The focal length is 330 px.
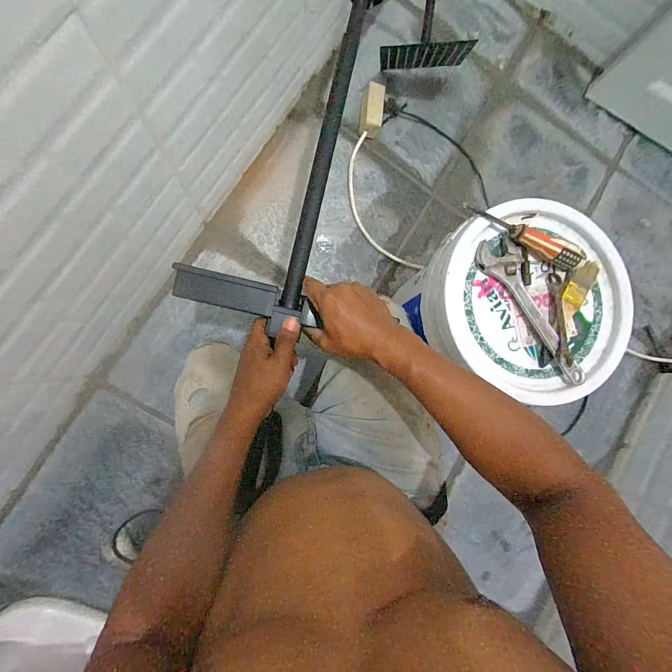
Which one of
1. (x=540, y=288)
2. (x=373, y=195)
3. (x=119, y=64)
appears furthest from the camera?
(x=373, y=195)

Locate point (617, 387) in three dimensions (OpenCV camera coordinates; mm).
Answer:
(745, 137, 861)

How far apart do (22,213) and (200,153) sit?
0.305 meters

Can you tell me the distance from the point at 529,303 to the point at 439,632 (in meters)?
0.409

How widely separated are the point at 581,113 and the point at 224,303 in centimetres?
108.3

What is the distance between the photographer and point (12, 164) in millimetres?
308

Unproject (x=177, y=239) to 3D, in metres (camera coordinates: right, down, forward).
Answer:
(-0.318, -0.193, 0.652)

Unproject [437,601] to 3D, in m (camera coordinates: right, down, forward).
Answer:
(0.101, 0.263, 0.323)

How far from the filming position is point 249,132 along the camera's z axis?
667 mm

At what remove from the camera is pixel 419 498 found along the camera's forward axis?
429 mm

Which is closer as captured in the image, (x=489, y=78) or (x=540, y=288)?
(x=540, y=288)

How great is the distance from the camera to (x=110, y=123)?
0.375 meters

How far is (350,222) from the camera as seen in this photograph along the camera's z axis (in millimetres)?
777

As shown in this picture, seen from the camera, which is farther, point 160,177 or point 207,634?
point 160,177

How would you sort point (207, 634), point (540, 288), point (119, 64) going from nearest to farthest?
point (207, 634) < point (119, 64) < point (540, 288)

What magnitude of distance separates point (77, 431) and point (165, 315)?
285 millimetres

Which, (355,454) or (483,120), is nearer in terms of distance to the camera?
(355,454)

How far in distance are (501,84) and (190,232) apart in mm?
877

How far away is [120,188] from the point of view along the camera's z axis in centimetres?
44.4

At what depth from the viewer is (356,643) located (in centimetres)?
31.5

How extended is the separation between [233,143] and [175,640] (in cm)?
73.2

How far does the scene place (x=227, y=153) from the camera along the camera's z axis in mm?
633

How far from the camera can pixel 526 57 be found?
33.96 inches
